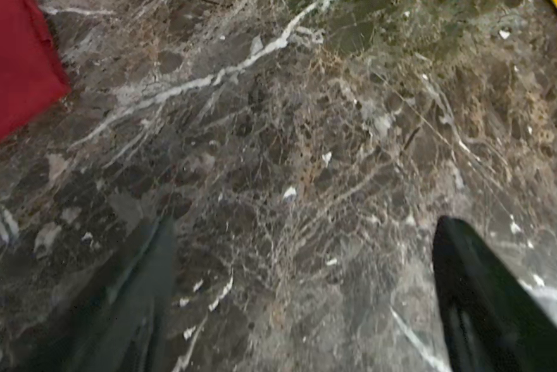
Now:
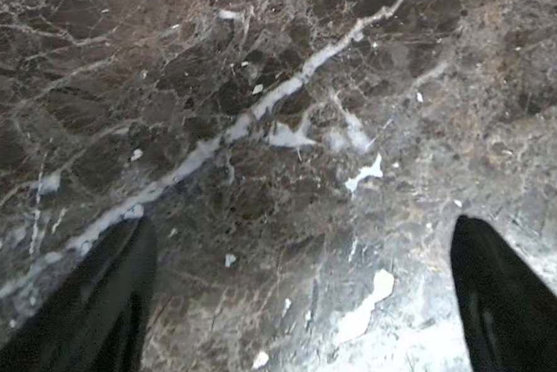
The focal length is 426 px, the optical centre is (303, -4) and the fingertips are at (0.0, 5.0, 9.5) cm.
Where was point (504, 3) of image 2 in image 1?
[283, 297]
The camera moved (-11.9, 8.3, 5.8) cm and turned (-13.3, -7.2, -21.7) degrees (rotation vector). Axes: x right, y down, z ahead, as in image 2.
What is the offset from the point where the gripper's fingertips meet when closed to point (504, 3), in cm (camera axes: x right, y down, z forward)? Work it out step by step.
In image 1: (283, 297)
Lens distortion: small
With the camera's turn undone = (283, 297) rotated by (13.3, 7.2, 21.7) degrees = (256, 152)
Disparity in x = 256 − 504 = -248 px
Pixels from centre = 256 − 303 = -47 px
Depth = (focal length × move right − pixels from centre × move ahead) ÷ disparity = (426 × (-11.9) − (-47) × 5.8) ÷ (-248) = (-5069.4 − (-272.6)) ÷ (-248) = -4796.8 ÷ (-248) = 19.3 cm
Right of the camera = (x − centre x) × depth ÷ focal length = (504 − 303) × 19.3 ÷ 426 = 9.1 cm
Down from the camera = (y − centre y) × depth ÷ focal length = (3 − (-4)) × 19.3 ÷ 426 = 0.3 cm
From the fingertips = (right, down, depth) − fingertips = (9.1, 0.3, 19.3) − (0.0, 5.0, 9.5) = (9.1, -4.7, 9.8) cm
Between the fingers? no
